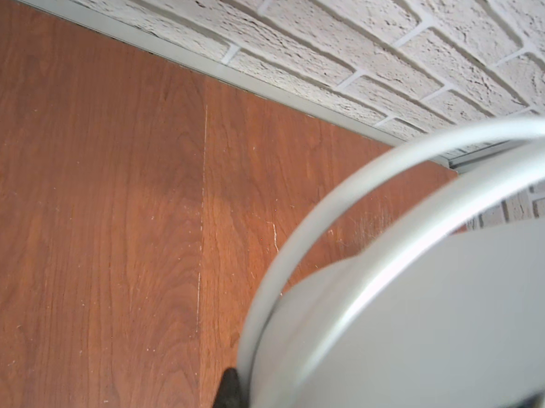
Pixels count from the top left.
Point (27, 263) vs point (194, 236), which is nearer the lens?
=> Point (27, 263)
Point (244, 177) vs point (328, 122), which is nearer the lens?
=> Point (244, 177)
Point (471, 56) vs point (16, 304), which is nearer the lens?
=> Point (16, 304)
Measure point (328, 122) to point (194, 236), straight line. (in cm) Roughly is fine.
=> About 28 cm
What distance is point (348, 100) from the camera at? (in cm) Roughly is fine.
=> About 51 cm
